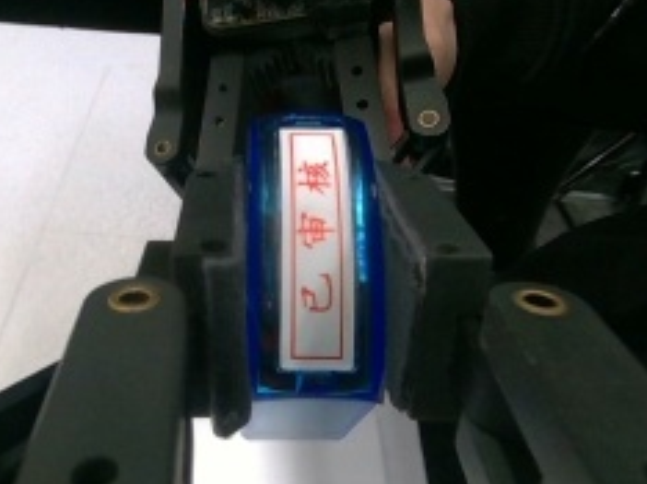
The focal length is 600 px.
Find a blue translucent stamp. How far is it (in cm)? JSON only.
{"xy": [311, 269], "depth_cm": 10.6}
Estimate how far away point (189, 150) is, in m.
0.173
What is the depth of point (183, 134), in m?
0.170
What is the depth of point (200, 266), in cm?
8.6
